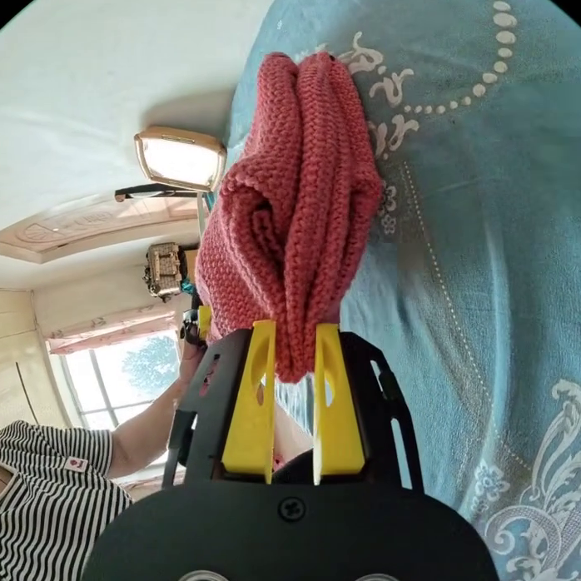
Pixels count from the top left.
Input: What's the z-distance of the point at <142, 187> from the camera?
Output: 101.6 centimeters.
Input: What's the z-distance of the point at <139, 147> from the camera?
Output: 64.1 centimeters.
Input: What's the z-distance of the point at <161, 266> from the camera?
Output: 208.0 centimeters.
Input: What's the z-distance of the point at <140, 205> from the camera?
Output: 137.0 centimeters.
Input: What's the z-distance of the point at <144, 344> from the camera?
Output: 286.3 centimeters.
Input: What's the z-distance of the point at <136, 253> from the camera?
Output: 222.8 centimeters.
